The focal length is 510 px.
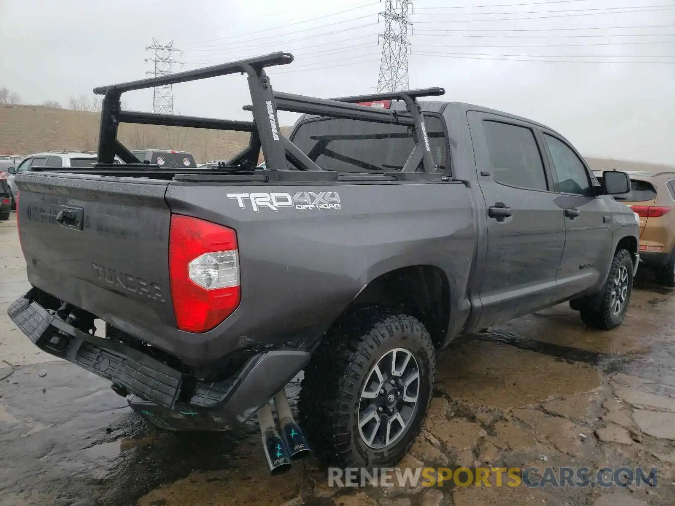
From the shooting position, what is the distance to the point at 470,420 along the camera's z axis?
3.20m

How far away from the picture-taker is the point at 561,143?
4.30 metres

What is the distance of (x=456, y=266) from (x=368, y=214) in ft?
2.55

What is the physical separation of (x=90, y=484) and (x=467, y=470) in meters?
1.88

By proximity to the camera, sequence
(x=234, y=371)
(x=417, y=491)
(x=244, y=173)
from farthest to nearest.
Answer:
(x=244, y=173), (x=417, y=491), (x=234, y=371)

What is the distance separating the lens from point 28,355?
4043 millimetres

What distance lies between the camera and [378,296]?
9.61ft

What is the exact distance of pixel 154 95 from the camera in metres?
52.0

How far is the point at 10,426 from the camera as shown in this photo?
9.74ft

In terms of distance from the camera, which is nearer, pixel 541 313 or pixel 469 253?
pixel 469 253

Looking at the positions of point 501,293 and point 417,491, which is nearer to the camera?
point 417,491

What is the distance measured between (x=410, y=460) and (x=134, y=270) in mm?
1746

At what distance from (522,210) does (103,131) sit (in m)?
2.76

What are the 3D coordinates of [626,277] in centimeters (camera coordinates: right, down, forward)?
(294, 25, 521)

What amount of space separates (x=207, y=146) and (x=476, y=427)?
213 feet

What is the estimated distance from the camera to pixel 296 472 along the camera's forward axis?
8.42 ft

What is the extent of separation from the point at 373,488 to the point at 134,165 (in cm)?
244

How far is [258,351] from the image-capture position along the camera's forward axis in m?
2.04

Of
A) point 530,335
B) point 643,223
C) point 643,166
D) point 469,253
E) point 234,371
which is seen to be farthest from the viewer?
point 643,166

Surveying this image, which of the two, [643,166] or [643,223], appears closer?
[643,223]

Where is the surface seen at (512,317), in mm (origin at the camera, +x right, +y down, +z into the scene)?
(1221, 452, 3570)

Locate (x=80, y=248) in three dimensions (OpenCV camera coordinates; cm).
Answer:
(-115, -2, 229)

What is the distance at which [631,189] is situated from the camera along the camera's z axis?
7098 mm
